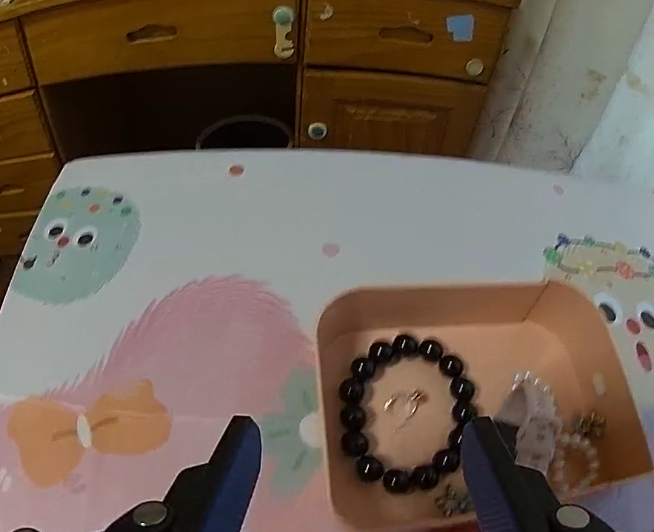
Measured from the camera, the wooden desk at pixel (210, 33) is 65.9 centimeters away.
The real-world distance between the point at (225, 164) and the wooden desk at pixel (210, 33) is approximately 41.9 centimeters.
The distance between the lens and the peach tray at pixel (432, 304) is 26.2 centimeters.
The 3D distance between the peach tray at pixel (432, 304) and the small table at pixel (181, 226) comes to 19.2 centimeters.
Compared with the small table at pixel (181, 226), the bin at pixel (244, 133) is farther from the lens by 80.5 centimeters.
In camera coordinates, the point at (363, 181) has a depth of 37.2 centimeters.
